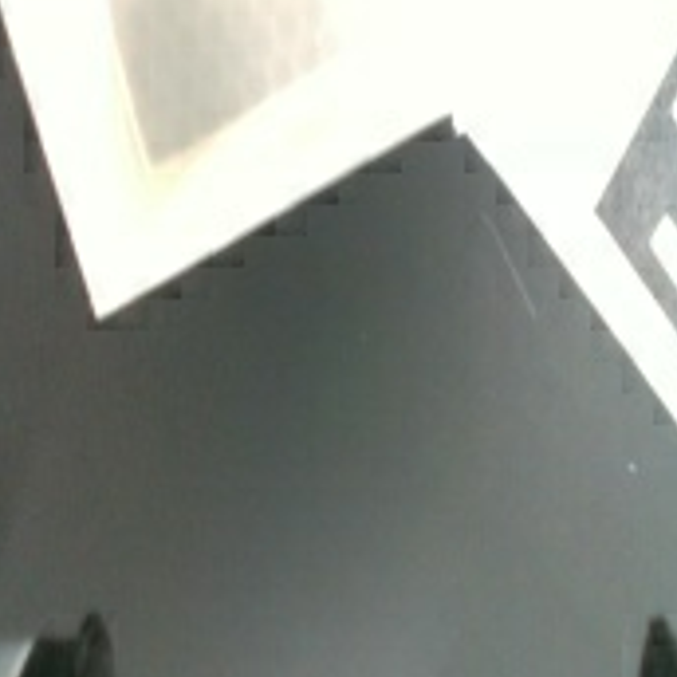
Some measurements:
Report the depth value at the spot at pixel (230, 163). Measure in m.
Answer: That's 0.144 metres.
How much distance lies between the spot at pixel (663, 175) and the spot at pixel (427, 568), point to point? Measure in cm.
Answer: Roughly 9.5 centimetres in a straight line.
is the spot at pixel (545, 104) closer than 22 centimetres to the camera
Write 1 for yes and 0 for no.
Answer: 1
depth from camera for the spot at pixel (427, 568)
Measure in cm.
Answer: Looks like 19.9 centimetres.
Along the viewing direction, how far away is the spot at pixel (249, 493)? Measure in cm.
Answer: About 18.8 centimetres.
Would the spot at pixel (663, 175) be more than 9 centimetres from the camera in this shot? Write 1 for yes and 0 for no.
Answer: 1
